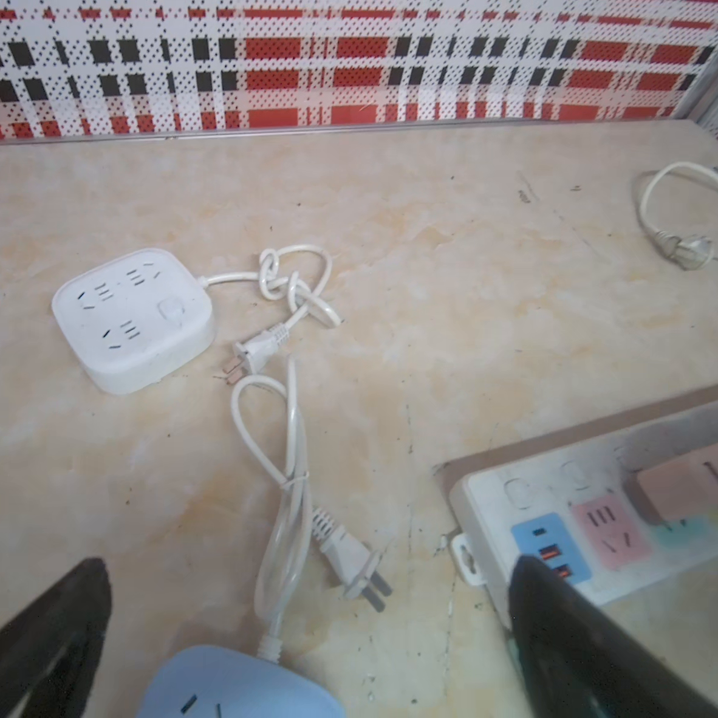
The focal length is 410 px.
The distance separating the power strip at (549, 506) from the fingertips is 20.9 centimeters.
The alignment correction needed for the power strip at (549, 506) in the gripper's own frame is 14.4 centimeters to the right and 9.9 centimeters down.
